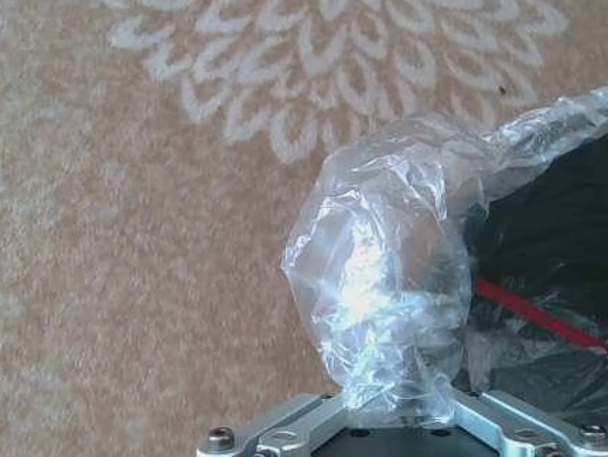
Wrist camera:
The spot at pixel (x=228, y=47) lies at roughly 51.3 centimeters from the camera.
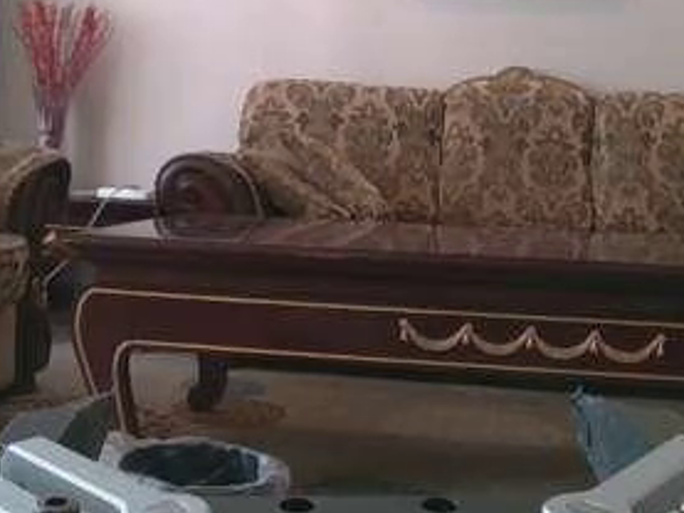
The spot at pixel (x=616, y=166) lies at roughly 340.3 centimeters from the camera.
